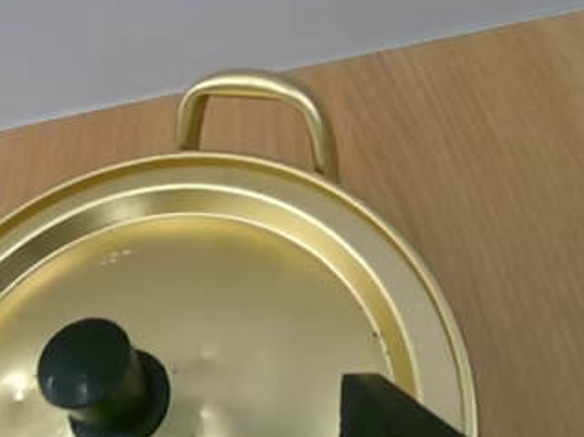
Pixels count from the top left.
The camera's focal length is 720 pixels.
Would you be wrong to say the black knob is in neither the centre nor the left of the picture?
a) yes
b) no
a) yes
If the robot shifts sideways to the camera's right, does it go away from or toward the black knob?
a) away from
b) toward
a) away from
